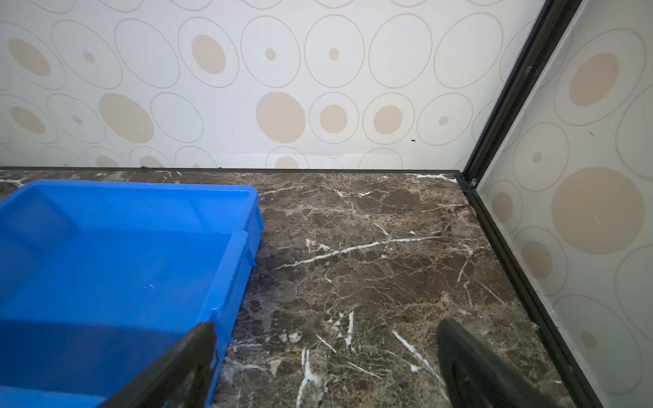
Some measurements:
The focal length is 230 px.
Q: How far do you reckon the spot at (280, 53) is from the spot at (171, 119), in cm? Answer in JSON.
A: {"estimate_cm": 28.0}
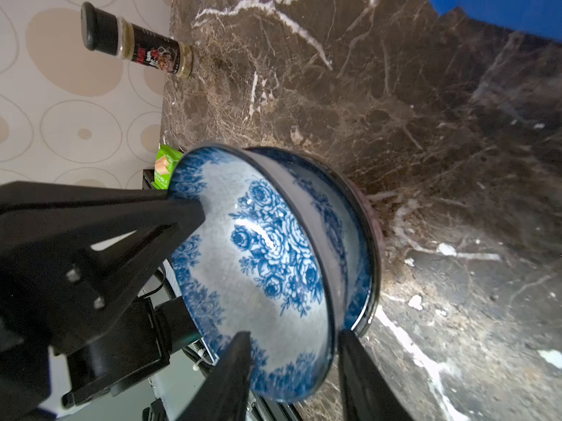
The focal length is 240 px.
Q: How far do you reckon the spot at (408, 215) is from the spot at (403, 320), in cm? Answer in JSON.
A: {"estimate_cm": 6.9}
